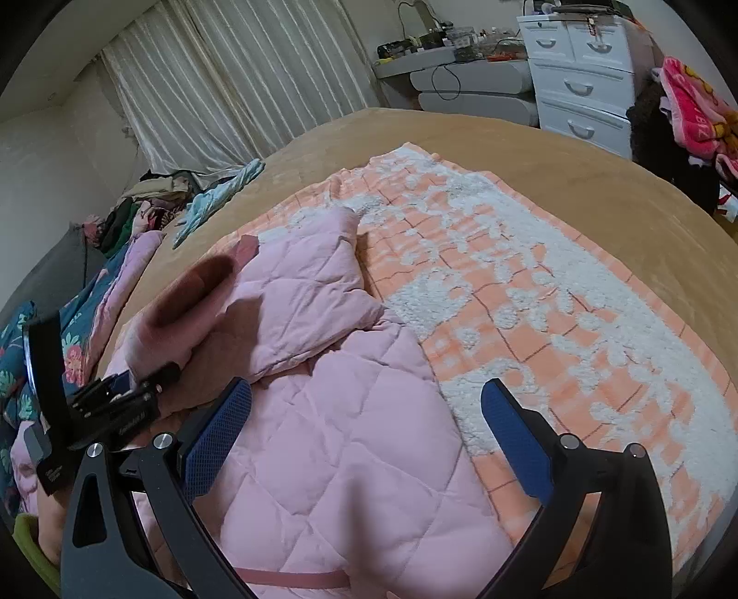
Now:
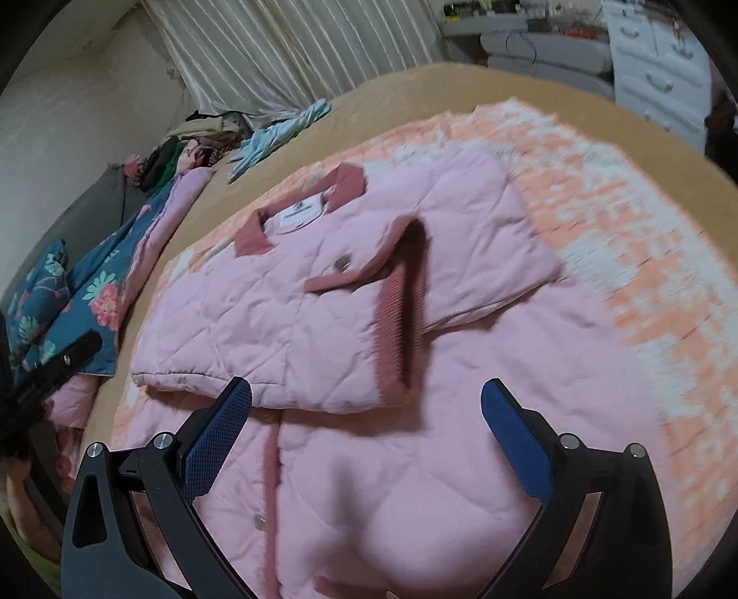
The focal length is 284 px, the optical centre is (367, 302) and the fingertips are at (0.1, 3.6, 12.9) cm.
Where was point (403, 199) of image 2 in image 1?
[262, 270]
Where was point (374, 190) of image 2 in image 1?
[254, 260]
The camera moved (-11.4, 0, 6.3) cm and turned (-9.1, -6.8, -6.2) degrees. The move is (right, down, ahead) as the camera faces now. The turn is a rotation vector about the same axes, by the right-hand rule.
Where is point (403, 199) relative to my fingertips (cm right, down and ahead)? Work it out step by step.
Match in image 1: (262, 270)
Lens distortion: too large to triangulate
Estimated depth ≈ 26.4 cm
Right of the camera ≈ 3.6 cm
Down from the camera ≈ -10.1 cm
Offset = (right, down, depth) − fingertips = (3.6, -10.1, 26.4) − (0.1, 3.6, 12.9) = (3.5, -13.7, 13.5) cm
Would closing now pinch that exact spot? no
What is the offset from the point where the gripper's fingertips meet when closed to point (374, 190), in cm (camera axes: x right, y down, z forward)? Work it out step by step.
Match in image 1: (254, 260)
Lens distortion: too large to triangulate
Estimated depth ≈ 29.5 cm
Right of the camera ≈ 0.8 cm
Down from the camera ≈ -12.4 cm
Offset = (right, down, depth) − fingertips = (0.8, -12.4, 29.5) − (0.1, 3.6, 12.9) = (0.7, -16.0, 16.6) cm
Would closing now pinch that exact spot? no
